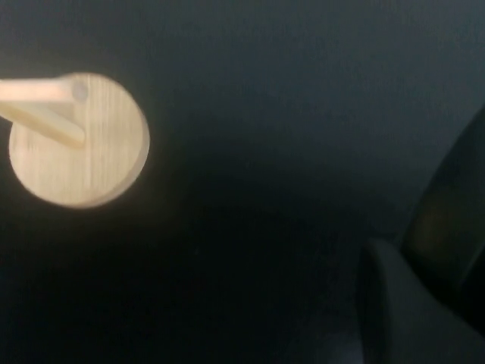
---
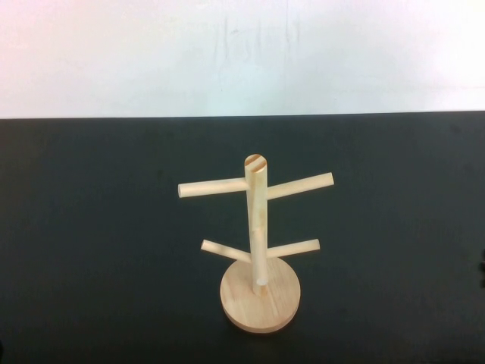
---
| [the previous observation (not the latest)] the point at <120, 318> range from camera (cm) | 22.7 |
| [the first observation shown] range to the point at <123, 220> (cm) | 23.6 |
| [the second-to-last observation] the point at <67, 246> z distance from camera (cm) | 23.7 |
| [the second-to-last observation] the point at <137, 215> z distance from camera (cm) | 23.6 |
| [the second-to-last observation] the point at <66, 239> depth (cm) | 23.8 |
